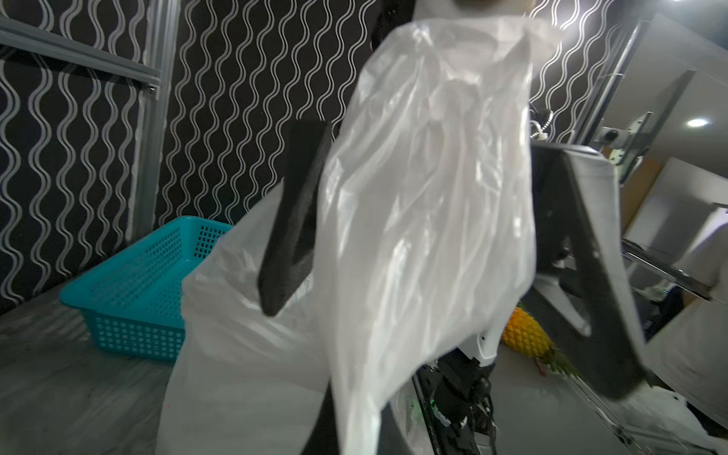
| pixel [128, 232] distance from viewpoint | 25 inches |
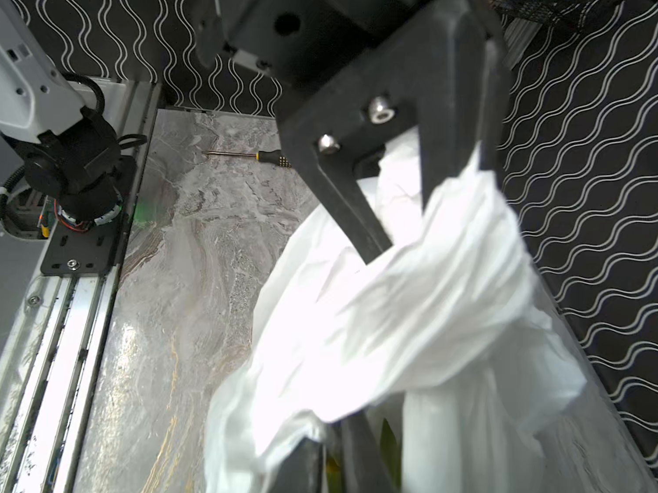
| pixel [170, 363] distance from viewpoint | 14 inches |
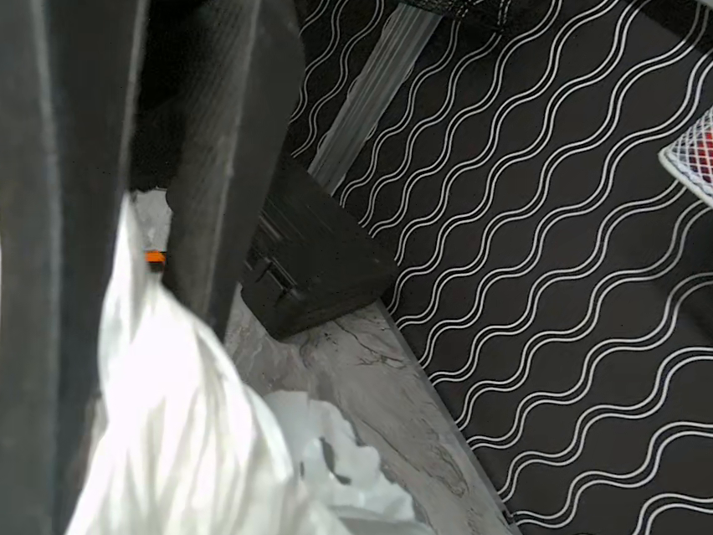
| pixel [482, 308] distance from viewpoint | 28 inches |
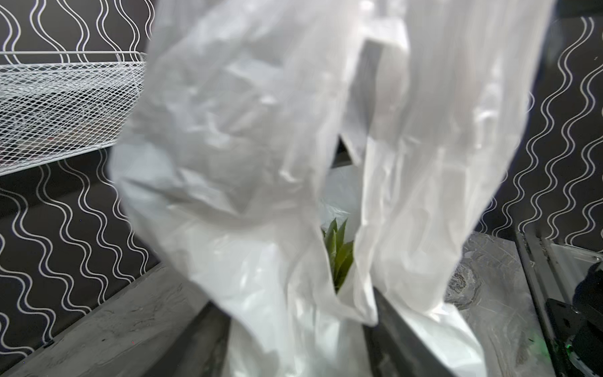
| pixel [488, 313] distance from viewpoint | 17 inches |
